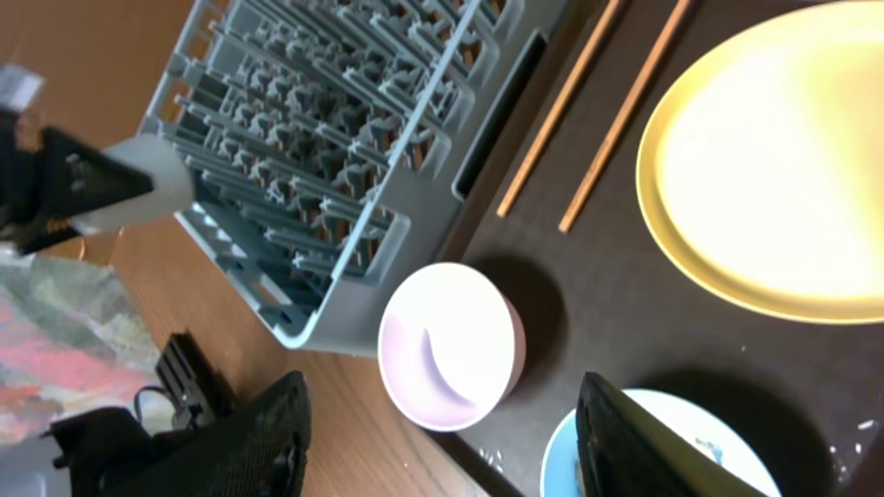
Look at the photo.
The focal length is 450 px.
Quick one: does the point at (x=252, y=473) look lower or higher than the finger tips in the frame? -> In the frame, the point at (x=252, y=473) appears lower than the finger tips.
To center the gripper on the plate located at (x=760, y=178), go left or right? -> right
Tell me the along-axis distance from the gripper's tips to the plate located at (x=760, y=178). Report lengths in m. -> 0.197m or so.
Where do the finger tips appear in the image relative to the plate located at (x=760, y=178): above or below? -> In the image, the finger tips are below the plate located at (x=760, y=178).
